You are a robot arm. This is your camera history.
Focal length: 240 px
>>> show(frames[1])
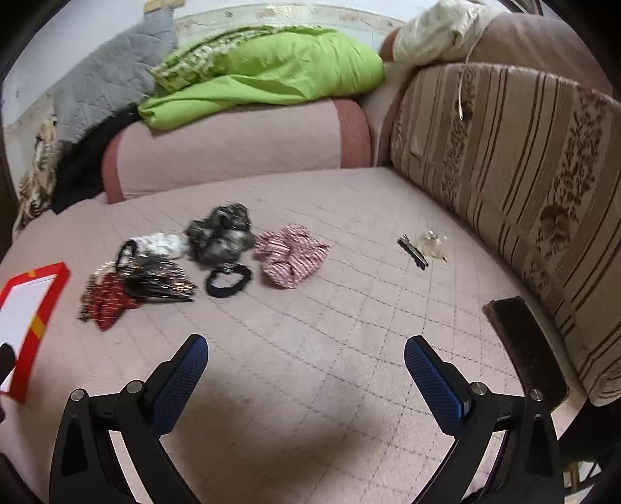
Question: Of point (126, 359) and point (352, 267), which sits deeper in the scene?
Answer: point (352, 267)

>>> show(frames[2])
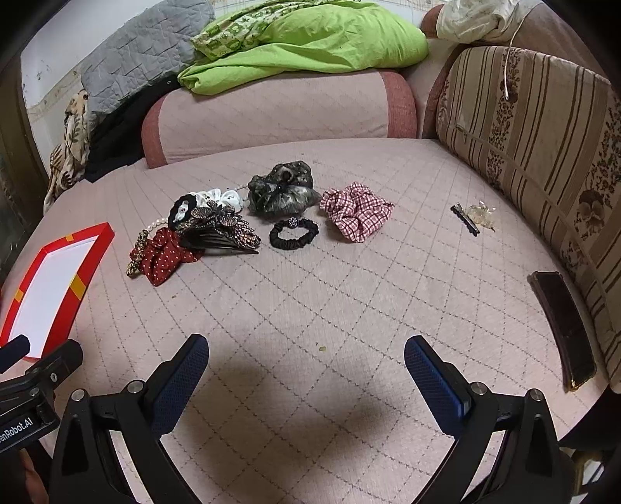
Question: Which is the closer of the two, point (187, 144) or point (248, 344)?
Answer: point (248, 344)

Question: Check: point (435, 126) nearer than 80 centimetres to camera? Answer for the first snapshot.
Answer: Yes.

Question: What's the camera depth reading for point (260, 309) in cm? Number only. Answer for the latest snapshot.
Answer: 21.7

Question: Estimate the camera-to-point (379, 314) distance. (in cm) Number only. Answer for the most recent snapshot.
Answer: 20.3

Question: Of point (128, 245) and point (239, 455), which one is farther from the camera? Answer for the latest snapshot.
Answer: point (128, 245)

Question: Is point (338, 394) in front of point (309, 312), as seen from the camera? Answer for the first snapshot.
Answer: Yes.

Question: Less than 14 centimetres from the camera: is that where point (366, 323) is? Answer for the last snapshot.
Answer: No.

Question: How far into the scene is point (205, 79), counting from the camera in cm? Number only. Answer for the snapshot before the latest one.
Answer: 45.2

